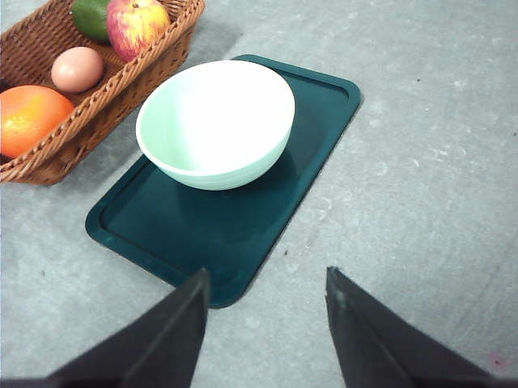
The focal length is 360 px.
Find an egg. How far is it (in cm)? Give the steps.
Position in the image: (77, 69)
Endpoints: (77, 47), (77, 92)
Size in pixels = 92 - 47 = 45 px
Physical size ~ 4.8 cm
Depth = focal length * physical size / size in pixels = 360 * 4.8 / 45 = 38.4 cm
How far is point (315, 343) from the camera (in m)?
0.257
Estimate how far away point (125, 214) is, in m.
0.330
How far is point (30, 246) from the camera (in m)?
0.326
